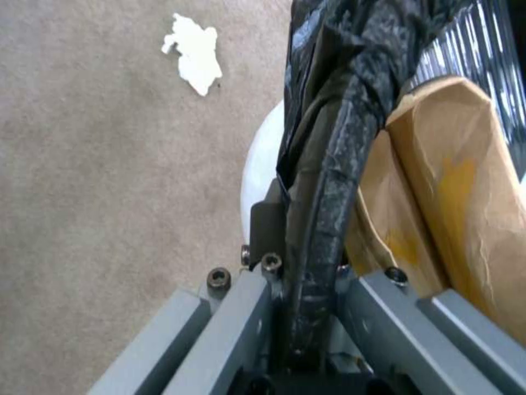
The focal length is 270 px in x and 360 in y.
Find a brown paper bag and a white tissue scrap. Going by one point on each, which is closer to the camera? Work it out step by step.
Brown paper bag: pixel (444, 128), depth ≈ 12.1 cm
White tissue scrap: pixel (200, 69), depth ≈ 47.8 cm
Comparison: 12.1 < 47.8
Answer: brown paper bag
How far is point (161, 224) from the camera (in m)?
0.432
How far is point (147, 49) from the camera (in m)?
0.449
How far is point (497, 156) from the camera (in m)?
0.110
